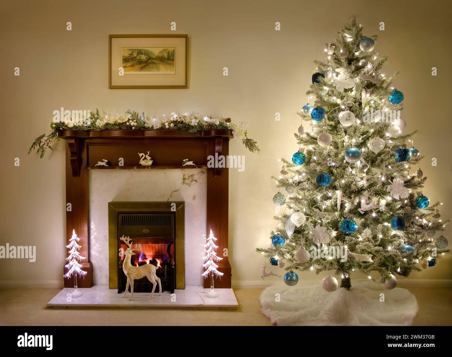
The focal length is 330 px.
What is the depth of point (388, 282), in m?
2.686
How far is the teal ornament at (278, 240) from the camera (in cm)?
299.2
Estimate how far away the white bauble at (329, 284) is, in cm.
273.2
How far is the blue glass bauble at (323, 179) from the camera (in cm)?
274.1
